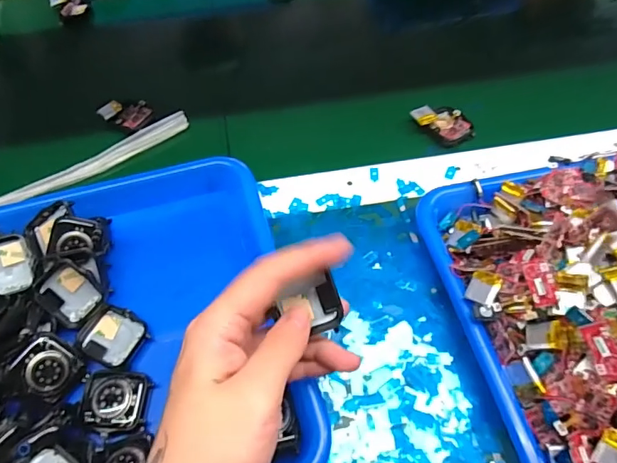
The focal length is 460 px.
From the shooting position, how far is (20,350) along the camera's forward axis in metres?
0.29

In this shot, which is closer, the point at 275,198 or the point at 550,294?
the point at 550,294

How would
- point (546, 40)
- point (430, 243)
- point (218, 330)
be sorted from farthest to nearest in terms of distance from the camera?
point (546, 40), point (430, 243), point (218, 330)

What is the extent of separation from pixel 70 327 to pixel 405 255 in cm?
25.4

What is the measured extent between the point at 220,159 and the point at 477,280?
0.21 meters

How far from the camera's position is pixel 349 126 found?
510mm

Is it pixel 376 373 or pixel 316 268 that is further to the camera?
pixel 376 373

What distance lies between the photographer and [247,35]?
3.518 feet

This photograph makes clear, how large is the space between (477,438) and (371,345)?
83mm

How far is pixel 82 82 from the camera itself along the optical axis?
2166 millimetres

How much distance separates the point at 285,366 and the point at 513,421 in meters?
0.15

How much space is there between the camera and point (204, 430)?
0.638 ft

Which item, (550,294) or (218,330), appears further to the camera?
(550,294)

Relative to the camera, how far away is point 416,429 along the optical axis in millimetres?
304

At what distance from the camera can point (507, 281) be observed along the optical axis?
308 mm

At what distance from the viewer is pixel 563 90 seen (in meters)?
0.95

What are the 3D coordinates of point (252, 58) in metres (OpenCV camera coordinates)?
(-0.140, -0.431, 1.099)

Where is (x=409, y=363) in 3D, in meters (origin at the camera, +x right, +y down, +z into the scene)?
(0.067, 0.088, 0.325)

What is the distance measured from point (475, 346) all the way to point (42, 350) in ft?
0.92

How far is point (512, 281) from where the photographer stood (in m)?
0.31

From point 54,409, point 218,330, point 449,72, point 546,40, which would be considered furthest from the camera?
point 449,72

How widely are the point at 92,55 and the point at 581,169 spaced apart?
2325 mm

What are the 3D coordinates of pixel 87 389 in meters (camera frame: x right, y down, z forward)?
(-0.147, 0.103, 0.302)
